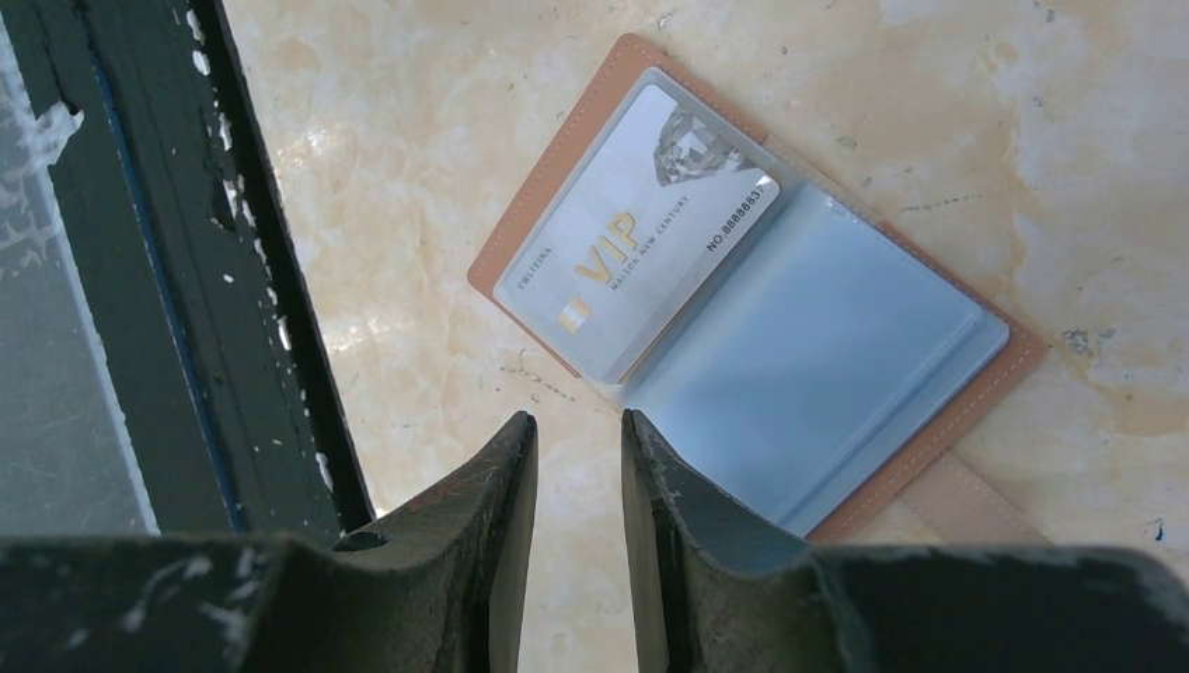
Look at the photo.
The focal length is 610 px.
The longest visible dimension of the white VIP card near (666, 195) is 8.9 cm.
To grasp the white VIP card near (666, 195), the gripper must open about 5.6 cm.
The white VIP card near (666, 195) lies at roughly 19.3 cm from the camera.
